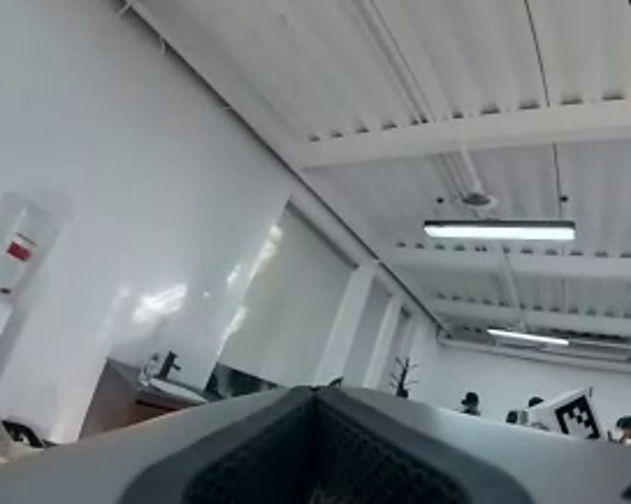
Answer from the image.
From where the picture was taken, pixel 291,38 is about 2.01 m away.
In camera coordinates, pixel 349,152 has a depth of 2.69 m.
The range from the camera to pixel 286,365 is 3.62 m.
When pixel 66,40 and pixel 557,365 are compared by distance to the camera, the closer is pixel 66,40.
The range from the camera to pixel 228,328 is 2.86 m.
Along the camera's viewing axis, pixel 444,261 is 4.00 m out.
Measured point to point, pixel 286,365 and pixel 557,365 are 4.17 m apart.
